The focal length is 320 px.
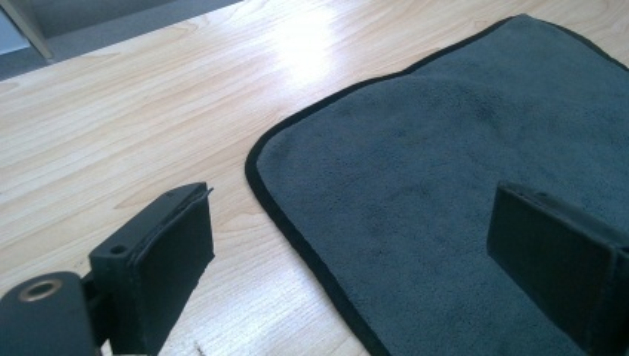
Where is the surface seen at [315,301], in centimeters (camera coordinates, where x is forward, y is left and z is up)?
(19.5, 0.0, -7.5)

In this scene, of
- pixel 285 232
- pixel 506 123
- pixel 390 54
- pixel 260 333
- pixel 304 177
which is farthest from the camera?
pixel 390 54

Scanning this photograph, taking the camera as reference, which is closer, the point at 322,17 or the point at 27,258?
the point at 27,258

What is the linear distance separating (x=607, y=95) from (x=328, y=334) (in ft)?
1.109

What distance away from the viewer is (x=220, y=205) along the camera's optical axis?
22.7 cm

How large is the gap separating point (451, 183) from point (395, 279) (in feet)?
0.290

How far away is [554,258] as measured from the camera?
7.3 cm

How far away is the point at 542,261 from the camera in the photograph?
76 mm

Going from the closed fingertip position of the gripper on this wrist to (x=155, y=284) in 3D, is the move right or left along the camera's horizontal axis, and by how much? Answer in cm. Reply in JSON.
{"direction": "left", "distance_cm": 4.3}

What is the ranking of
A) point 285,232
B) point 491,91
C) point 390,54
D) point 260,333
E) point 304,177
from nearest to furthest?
1. point 260,333
2. point 285,232
3. point 304,177
4. point 491,91
5. point 390,54

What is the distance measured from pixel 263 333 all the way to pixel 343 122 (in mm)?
171

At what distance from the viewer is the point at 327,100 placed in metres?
0.285

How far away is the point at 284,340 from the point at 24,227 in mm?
188

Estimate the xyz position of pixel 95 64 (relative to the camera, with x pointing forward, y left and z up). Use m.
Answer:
(0.301, 0.207, 0.107)

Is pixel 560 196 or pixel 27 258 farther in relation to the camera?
pixel 560 196

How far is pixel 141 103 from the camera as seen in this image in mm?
276

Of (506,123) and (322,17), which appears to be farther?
(322,17)

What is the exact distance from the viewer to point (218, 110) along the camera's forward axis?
27.5 cm

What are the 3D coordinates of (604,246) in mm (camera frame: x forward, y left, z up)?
(61, -56, -13)

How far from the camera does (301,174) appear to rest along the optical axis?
0.243 metres

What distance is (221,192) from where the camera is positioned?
9.16 inches

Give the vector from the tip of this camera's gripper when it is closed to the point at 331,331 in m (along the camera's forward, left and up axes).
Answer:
(0.073, 0.000, -0.082)

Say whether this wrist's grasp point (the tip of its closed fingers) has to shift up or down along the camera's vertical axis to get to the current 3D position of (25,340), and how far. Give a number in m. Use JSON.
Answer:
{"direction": "down", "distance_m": 0.017}

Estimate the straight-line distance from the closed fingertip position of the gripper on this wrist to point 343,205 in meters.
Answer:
0.118

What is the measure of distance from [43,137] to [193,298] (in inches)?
7.36

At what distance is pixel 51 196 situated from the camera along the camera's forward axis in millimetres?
226

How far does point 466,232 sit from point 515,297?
0.048 m
